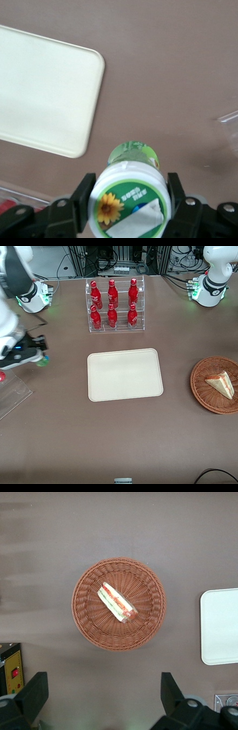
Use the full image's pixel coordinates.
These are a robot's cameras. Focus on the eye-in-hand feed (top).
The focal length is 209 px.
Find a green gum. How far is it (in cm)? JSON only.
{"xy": [131, 197], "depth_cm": 12.7}
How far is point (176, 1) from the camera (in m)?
0.47
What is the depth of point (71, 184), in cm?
53.5
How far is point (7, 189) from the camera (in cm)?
54.0
